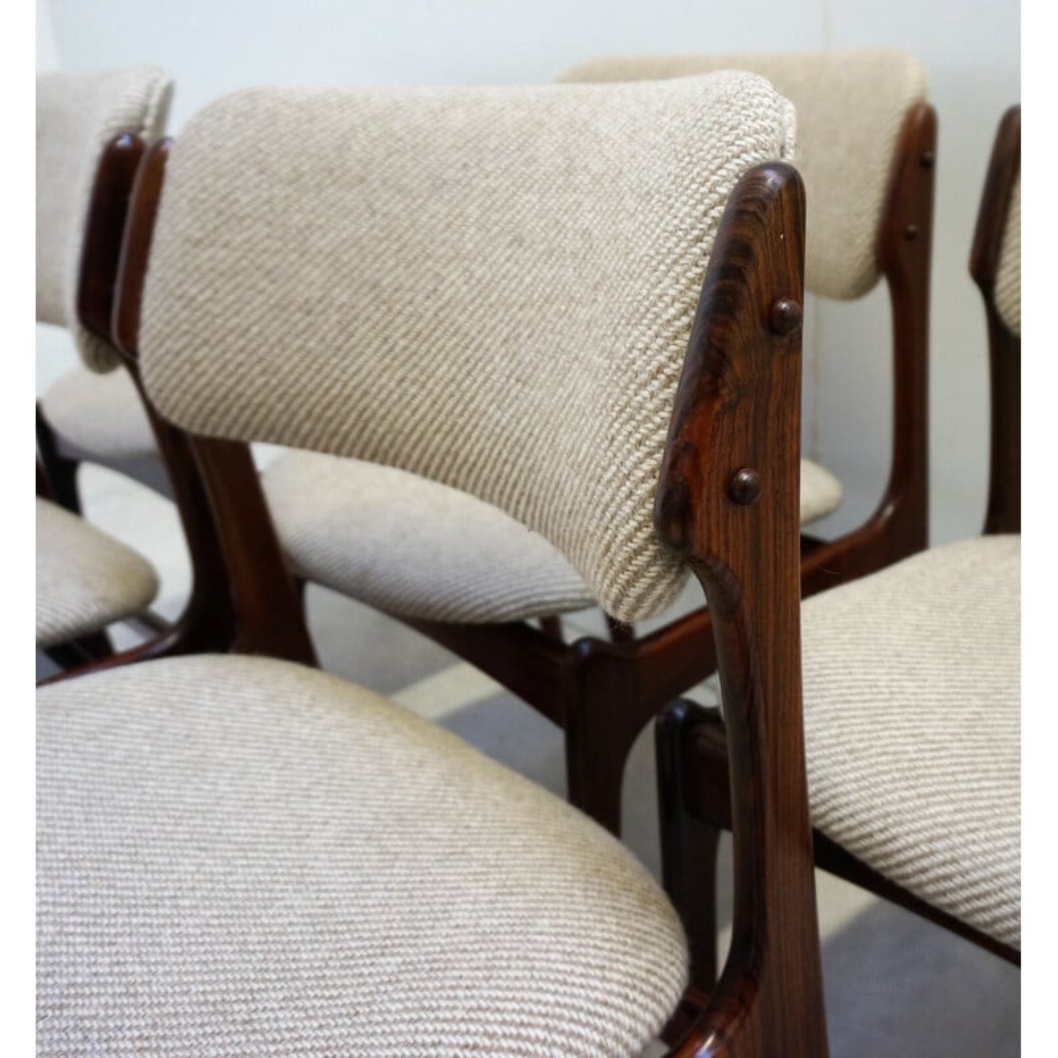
The distance from the upholstered seat cushion near (431, 541) to the chair backrest near (455, 288) is 44 cm.
Seen from the camera, the upholstered seat cushion near (431, 541) lies at a depth of 147 cm.
The maximum extent of the upholstered seat cushion near (431, 541) is roughly 46 cm.
Measured from the camera, the chair backrest near (455, 288) is 105 cm away.
The rosewood chair near (500, 402) appears at a camera distance of 103 cm.
